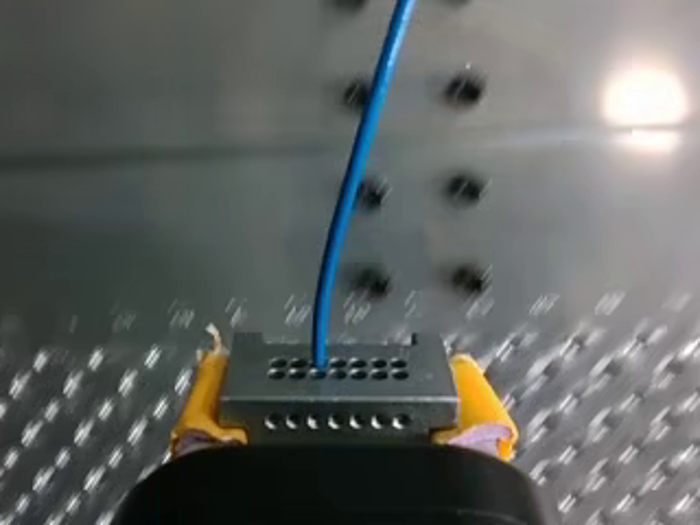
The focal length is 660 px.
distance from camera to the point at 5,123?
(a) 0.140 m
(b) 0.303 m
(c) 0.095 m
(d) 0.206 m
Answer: d
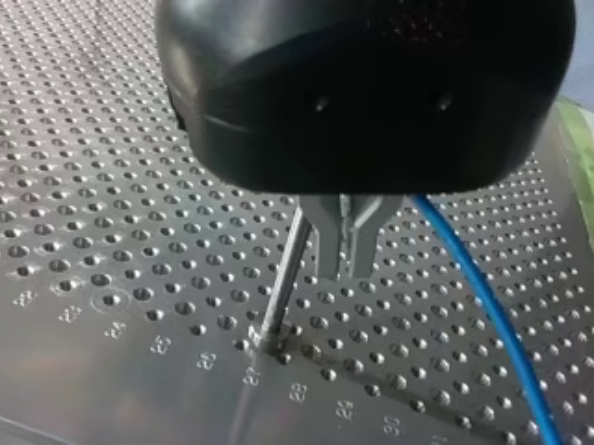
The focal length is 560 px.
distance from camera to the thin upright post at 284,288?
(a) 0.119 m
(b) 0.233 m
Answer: b
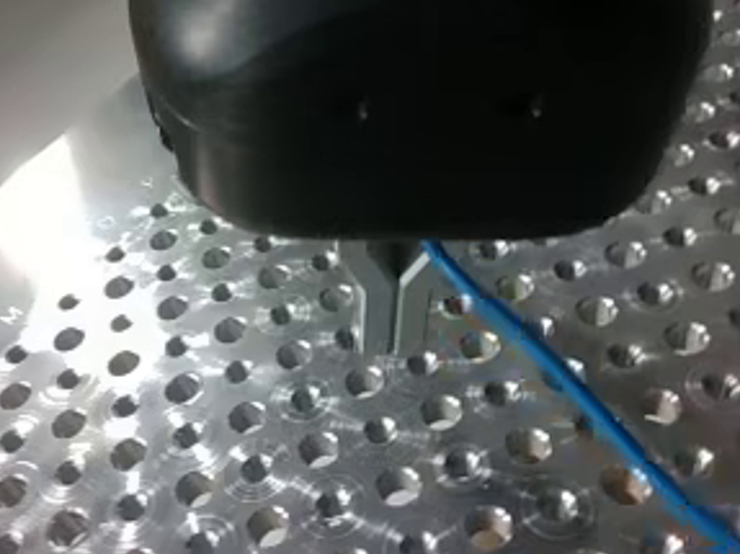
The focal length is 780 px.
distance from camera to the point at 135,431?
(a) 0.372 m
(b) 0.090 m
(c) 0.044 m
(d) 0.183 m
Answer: d
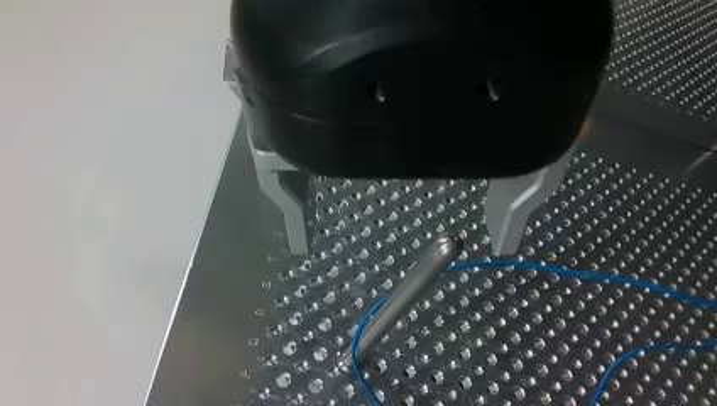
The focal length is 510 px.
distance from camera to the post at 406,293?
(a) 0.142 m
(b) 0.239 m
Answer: b
